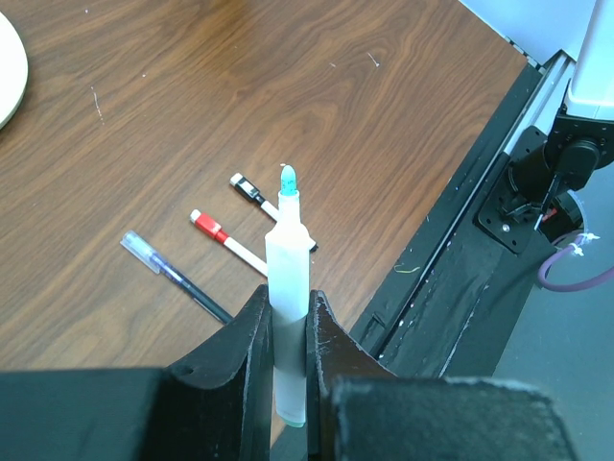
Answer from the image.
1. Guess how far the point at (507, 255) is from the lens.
About 44.3 centimeters.
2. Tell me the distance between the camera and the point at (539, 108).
About 55.6 centimeters.
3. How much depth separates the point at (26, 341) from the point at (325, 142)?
About 14.0 centimeters.
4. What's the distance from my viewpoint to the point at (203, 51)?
About 42.5 centimeters.
